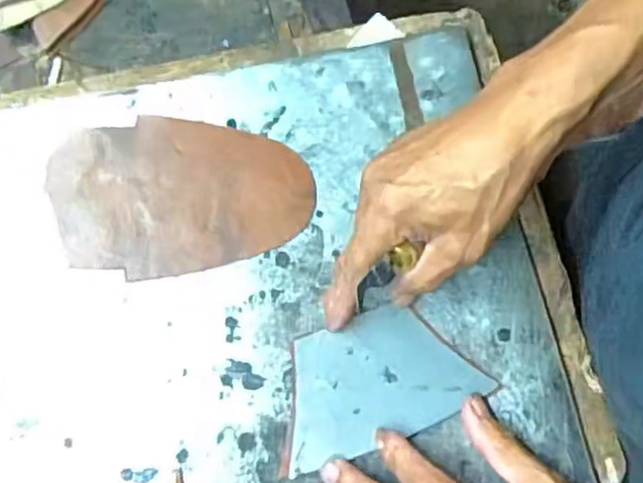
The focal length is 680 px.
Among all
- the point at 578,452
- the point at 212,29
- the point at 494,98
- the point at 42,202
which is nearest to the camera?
the point at 494,98

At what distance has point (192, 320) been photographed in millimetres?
401

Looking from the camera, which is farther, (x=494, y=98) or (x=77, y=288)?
(x=77, y=288)

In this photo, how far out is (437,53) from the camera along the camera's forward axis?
1.455 feet

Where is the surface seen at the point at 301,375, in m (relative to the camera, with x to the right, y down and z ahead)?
(-0.012, 0.077, 0.393)

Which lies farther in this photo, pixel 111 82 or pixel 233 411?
pixel 111 82

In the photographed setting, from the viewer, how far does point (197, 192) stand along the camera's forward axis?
0.422m

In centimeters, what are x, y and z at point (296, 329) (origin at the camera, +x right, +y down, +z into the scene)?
(-1.5, 5.2, 40.1)

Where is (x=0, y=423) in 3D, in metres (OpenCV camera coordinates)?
(-0.180, 0.102, 0.381)

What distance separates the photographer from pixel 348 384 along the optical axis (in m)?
0.389

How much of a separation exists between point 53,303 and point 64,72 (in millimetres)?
177

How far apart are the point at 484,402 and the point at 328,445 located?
91mm

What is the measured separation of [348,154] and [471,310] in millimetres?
122

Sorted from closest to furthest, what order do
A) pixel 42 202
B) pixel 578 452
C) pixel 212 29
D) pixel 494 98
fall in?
pixel 494 98
pixel 578 452
pixel 42 202
pixel 212 29

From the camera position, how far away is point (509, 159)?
33.0cm

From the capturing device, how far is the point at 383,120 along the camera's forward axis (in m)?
0.433

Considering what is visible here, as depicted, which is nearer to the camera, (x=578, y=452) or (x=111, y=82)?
(x=578, y=452)

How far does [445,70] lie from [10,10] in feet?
1.003

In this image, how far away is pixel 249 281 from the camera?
408mm

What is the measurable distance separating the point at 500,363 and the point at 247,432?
15.0 centimetres

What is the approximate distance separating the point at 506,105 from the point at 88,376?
0.273 m

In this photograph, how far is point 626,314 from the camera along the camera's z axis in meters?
0.349

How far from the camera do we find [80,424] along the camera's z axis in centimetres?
38.1
